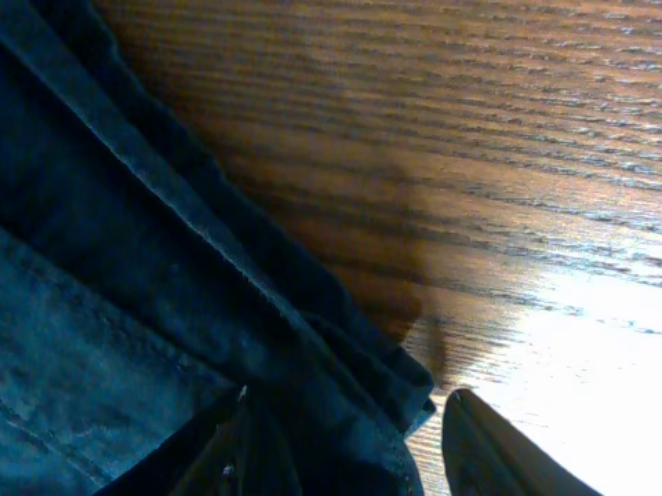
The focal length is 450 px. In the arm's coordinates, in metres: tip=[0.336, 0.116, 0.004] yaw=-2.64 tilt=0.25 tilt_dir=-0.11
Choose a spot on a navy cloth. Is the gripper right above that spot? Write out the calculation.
Navy cloth: pixel (120, 298)
Where the gripper would land: (353, 392)
Error right in the image ≈ -0.056 m
Error up in the image ≈ 0.018 m
Image right, in the arm's axes = (cos(yaw), sin(yaw)) = (cos(-2.64), sin(-2.64)) = (-0.877, -0.481)
Image up, in the arm's axes = (-sin(yaw), cos(yaw)) = (0.481, -0.877)
Move = error right · image right + error up · image up = -0.056 · (-0.877, -0.481) + 0.018 · (0.481, -0.877) = (0.058, 0.011) m
Target = tip + move = (0.336, 0.116) + (0.058, 0.011) = (0.394, 0.127) m
Distance to move = √(0.058² + 0.011²) = 0.059 m
Lined up (within 0.02 m)? 0.059 ≥ 0.02, so no
